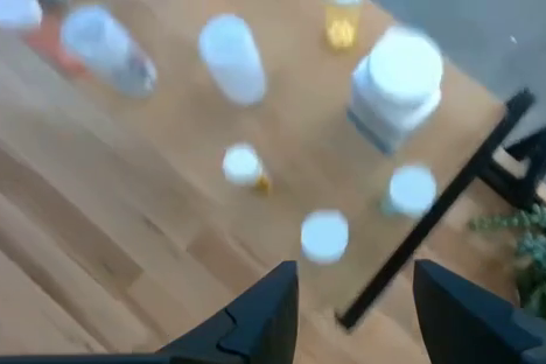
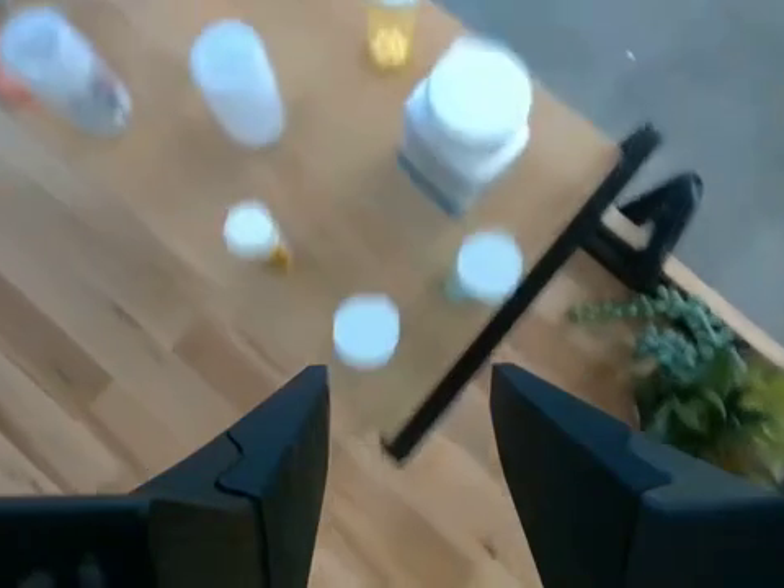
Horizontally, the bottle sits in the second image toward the left.
